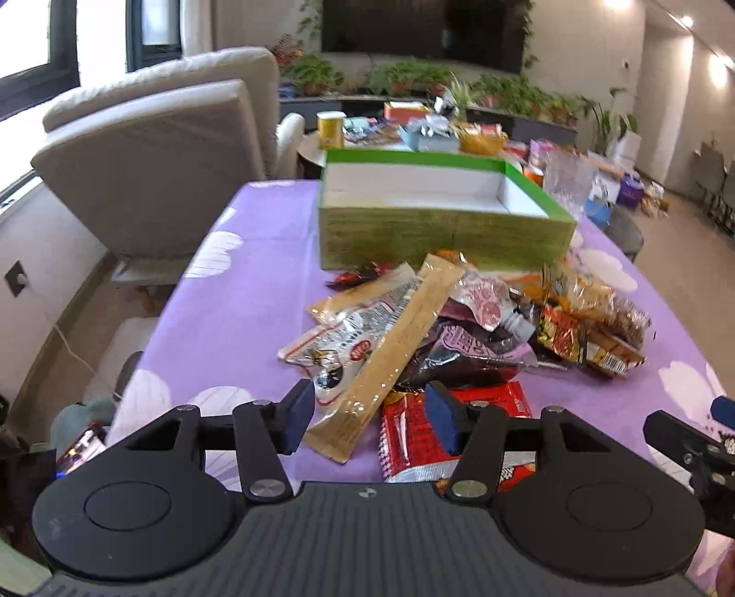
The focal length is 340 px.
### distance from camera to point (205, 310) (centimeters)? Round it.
29cm, roughly.

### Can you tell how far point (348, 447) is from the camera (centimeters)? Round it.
Maybe 20cm.

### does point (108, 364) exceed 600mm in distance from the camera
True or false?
True.

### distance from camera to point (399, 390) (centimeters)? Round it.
Depth: 22cm.

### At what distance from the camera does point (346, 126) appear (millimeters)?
Somewhere near 1078mm.

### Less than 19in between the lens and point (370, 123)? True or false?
False.

